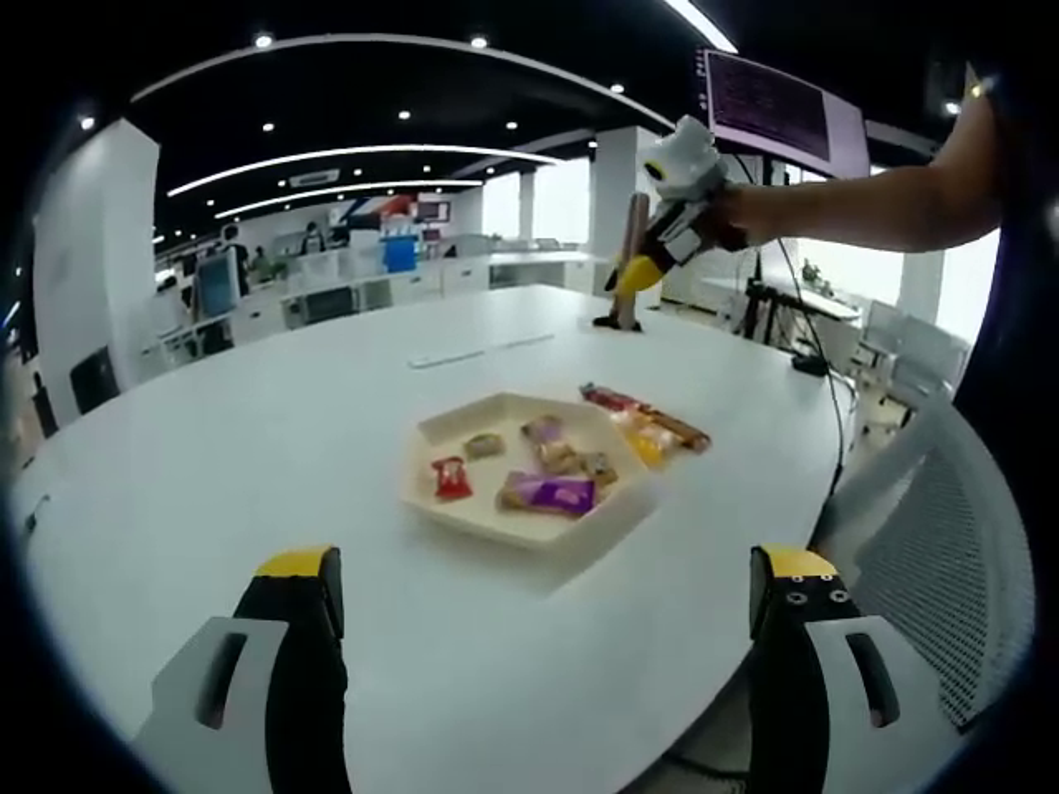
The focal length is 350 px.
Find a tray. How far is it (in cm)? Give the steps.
Location: (439, 437)
Opposite edges: (411, 455), (651, 488)
Span in the image = sqrt((651 - 411)^2 + (488 - 455)^2) = 242 px
True span: about 22.5 cm
Distance = focal length * true span / span in the image = 350 * 22.5 / 242 = 32.5 cm
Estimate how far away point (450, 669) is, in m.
0.155
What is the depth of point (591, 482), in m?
0.287
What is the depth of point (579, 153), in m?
4.818
